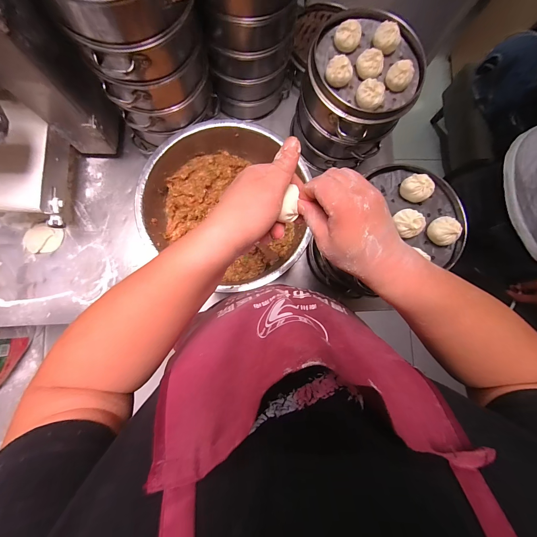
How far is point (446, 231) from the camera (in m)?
0.392
